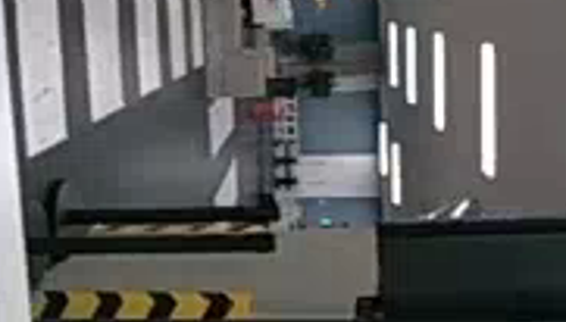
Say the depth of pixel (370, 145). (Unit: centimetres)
1154.7 cm
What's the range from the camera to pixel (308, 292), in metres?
2.460 m
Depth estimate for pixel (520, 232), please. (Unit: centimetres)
159.8 cm
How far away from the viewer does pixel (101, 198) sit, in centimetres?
329.9 cm
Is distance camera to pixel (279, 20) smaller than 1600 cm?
yes
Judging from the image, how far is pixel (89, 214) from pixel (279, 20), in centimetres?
693.0 cm
